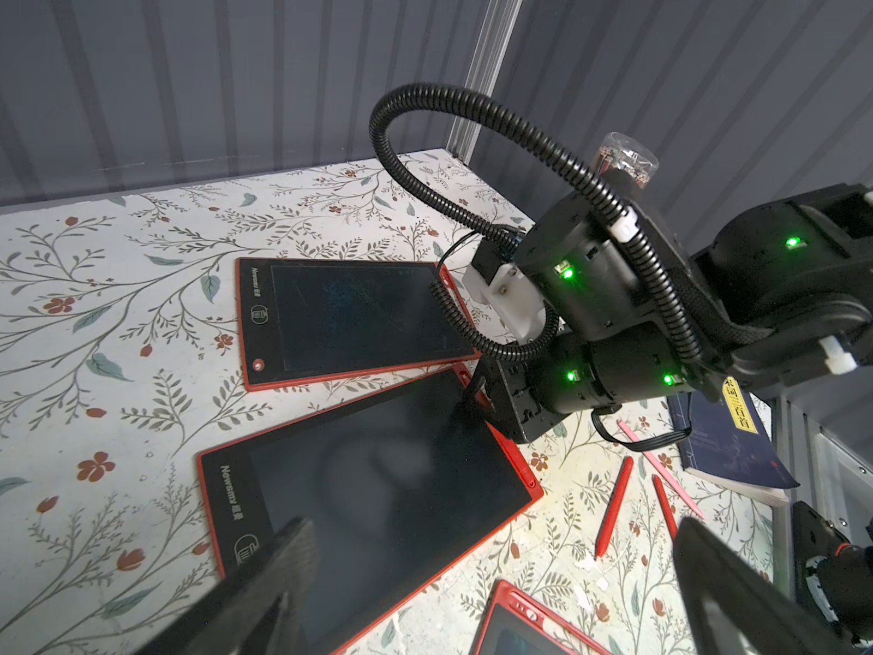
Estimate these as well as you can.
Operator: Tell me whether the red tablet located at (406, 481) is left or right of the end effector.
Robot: Left
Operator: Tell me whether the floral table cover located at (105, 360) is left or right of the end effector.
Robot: Left
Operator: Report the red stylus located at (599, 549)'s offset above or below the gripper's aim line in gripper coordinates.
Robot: 211 mm down
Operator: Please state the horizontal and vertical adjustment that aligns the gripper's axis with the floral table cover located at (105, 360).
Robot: 273 mm to the left / 49 mm down
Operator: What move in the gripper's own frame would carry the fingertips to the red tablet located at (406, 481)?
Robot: 66 mm to the left / 142 mm down / 143 mm forward
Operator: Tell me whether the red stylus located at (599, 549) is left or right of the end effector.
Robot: Right
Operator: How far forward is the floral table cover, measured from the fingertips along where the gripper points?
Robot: 159 mm
